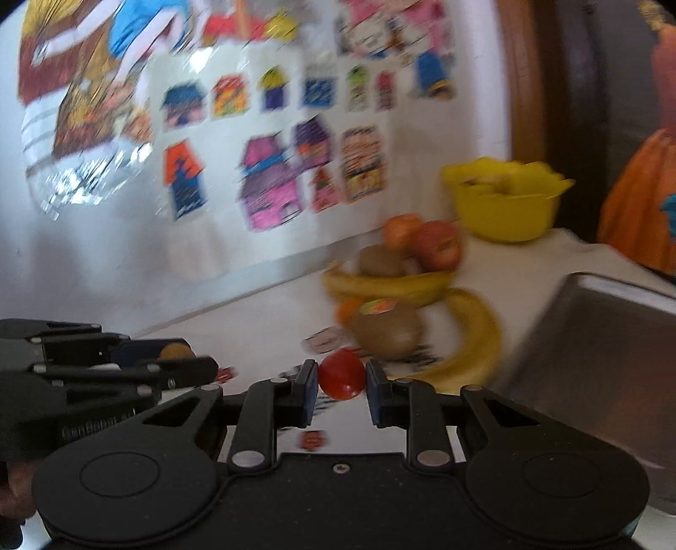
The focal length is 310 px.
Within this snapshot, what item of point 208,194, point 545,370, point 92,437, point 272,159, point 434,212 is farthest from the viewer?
point 434,212

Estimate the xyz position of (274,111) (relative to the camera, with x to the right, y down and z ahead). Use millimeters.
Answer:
(-77, -212, 324)

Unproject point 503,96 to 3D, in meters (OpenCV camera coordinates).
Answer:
(0.321, -0.386, 0.475)

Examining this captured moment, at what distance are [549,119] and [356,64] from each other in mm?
406

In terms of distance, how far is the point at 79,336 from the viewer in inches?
5.64

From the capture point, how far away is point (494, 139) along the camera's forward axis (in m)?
0.538

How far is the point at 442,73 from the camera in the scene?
0.448 meters

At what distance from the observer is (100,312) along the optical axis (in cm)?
28.8

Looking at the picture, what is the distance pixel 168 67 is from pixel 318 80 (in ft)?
0.619

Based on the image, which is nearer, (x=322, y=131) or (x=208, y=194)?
(x=208, y=194)

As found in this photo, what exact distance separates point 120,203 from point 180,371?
0.241 meters

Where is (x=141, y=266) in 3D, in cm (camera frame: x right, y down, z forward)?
(-22.4, -2.9, 30.4)

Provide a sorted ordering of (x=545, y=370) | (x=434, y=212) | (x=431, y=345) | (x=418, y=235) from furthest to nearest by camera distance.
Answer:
(x=434, y=212) → (x=418, y=235) → (x=431, y=345) → (x=545, y=370)

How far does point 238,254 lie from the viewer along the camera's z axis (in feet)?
1.177

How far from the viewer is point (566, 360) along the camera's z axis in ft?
0.749

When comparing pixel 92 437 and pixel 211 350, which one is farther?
pixel 211 350

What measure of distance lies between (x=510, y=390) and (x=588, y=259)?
340 millimetres

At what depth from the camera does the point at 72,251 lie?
0.812ft

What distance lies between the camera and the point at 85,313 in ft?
0.907

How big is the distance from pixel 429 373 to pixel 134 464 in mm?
205

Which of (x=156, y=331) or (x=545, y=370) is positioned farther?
(x=156, y=331)

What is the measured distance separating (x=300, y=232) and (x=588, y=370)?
0.360 m

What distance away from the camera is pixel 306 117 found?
349 millimetres
